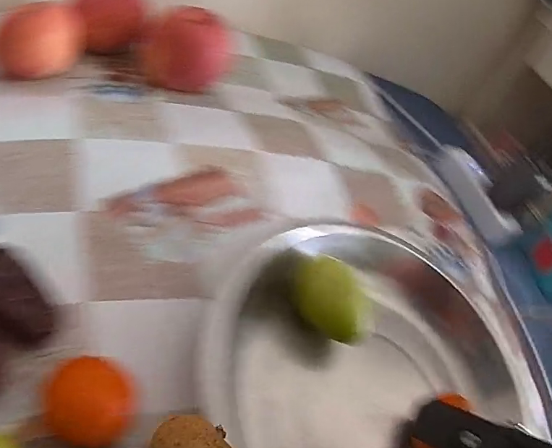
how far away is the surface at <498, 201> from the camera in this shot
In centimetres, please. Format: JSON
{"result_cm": 45.0}
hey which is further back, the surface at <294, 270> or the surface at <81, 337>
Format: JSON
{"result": "surface at <294, 270>"}
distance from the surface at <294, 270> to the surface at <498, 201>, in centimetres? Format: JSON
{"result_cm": 30.6}
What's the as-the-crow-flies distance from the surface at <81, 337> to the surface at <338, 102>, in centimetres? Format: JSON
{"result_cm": 39.5}
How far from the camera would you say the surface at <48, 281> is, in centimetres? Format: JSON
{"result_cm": 20.6}
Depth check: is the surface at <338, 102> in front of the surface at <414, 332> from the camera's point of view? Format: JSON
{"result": false}
